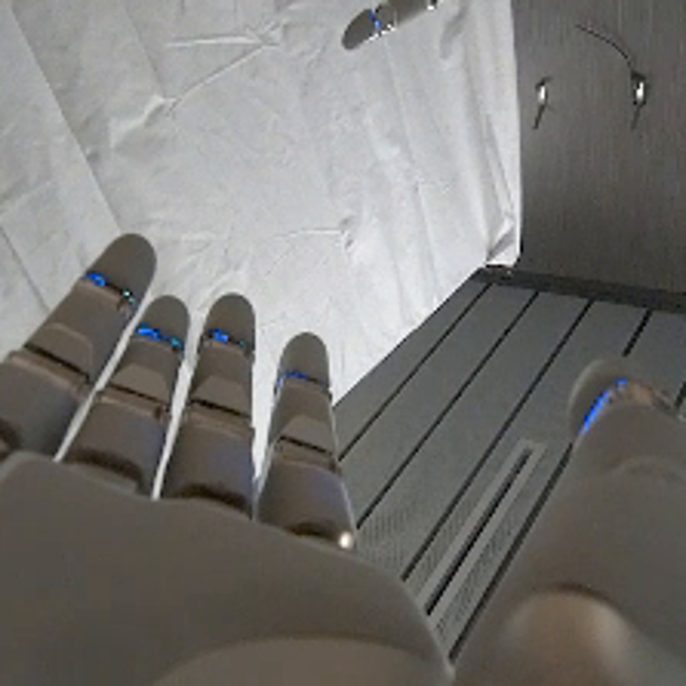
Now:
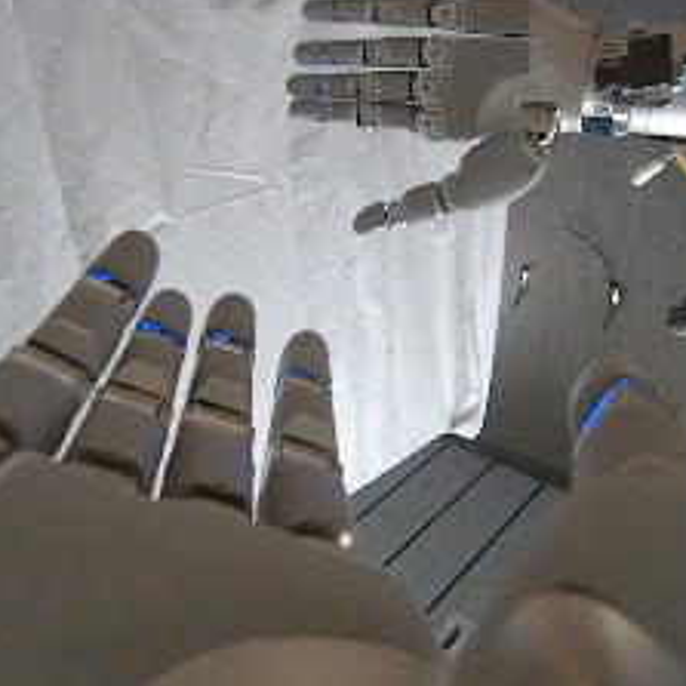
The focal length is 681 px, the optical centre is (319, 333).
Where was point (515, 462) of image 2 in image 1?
[558, 286]
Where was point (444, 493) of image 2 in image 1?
[490, 338]
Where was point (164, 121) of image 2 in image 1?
out of view
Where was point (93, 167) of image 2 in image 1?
[79, 62]
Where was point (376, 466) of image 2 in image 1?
[420, 311]
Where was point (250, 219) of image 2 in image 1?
[248, 84]
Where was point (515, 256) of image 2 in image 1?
[529, 72]
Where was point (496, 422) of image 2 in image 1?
[533, 248]
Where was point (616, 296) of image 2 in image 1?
[641, 90]
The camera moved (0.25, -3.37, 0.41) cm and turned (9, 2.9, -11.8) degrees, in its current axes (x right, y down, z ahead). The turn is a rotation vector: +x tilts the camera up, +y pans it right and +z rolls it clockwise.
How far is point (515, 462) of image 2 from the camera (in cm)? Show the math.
Match in image 1: (558, 286)
Lens distortion: small, but non-square pixels can throw off triangulation
Estimated depth ≈ 249.8 cm
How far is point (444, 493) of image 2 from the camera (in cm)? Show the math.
Match in image 1: (490, 338)
Lens distortion: small, but non-square pixels can throw off triangulation
Estimated depth ≈ 235.5 cm
